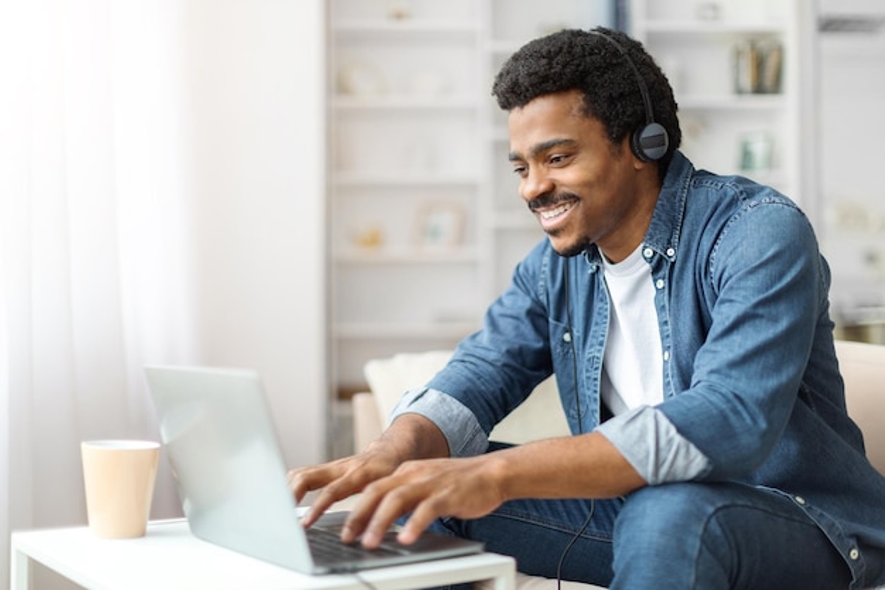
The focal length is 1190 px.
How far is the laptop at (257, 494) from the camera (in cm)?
112.7
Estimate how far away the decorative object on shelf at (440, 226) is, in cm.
406.2
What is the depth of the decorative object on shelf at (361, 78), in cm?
400.4
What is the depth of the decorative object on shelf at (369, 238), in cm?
402.7
